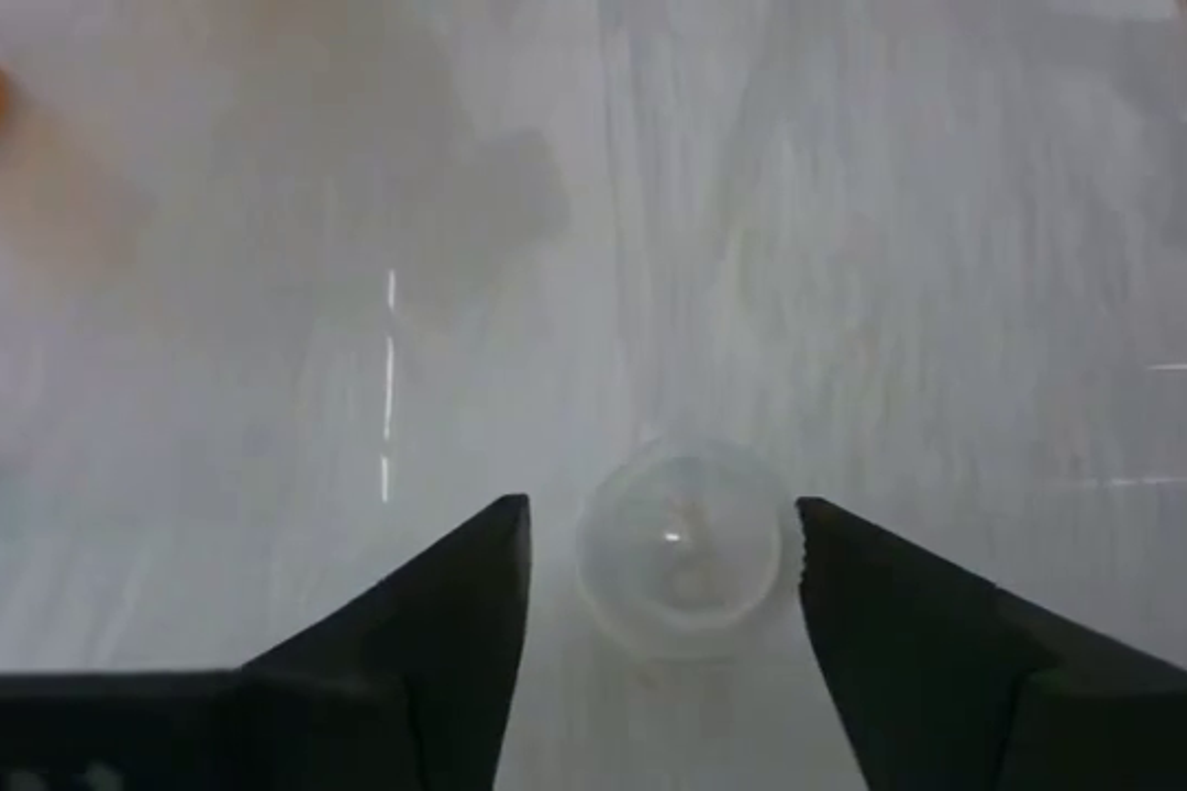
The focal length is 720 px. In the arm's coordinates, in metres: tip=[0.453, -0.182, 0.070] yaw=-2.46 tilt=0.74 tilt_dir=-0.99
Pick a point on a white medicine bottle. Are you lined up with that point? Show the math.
White medicine bottle: pixel (682, 554)
Where the gripper would land if lowered vertically: (616, 589)
Error right in the image ≈ 0.017 m
Error up in the image ≈ 0.008 m
Image right, in the arm's axes = (cos(yaw), sin(yaw)) = (cos(-2.46), sin(-2.46)) = (-0.777, -0.630)
Image up, in the arm's axes = (-sin(yaw), cos(yaw)) = (0.630, -0.777)
Move = error right × image right + error up × image up = 0.017 × (-0.777, -0.630) + 0.008 × (0.630, -0.777) = (-0.008, -0.017) m
Goal = tip + move = (0.453, -0.182) + (-0.008, -0.017) = (0.445, -0.199) m
Distance to move = √((-0.008)² + (-0.017)²) = 0.019 m
Lined up (within 0.02 m)? 0.019 < 0.02, so yes
